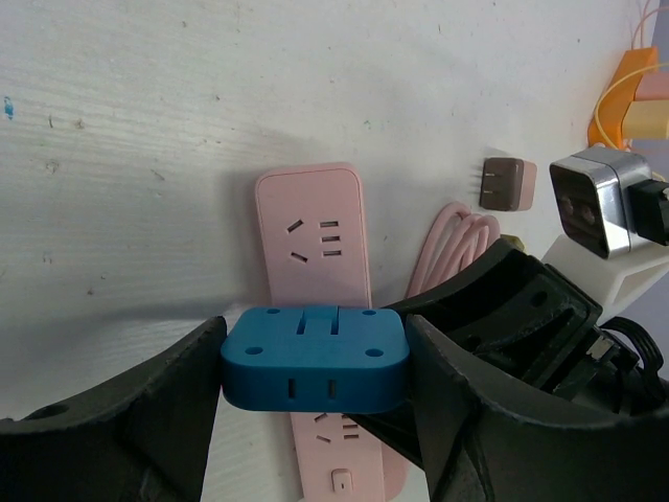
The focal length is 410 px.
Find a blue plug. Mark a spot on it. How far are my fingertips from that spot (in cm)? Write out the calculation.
Where the fingertips would meet: at (318, 321), depth ≈ 14.8 cm
Blue plug: at (314, 357), depth ≈ 13.0 cm
Forward = object depth - fingertip depth = 13.0 - 14.8 = -1.8 cm
Right of the fingertips ≈ 0.0 cm
Down from the fingertips ≈ 0.8 cm
Straight-line distance = √(forward² + right² + down²) = √((-1.8)² + 0.0² + 0.8²) = 2.0 cm
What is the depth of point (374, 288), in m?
0.255
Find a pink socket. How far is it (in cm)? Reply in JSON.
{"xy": [312, 235], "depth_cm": 16.9}
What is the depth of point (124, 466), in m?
0.071
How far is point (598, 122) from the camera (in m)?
0.460
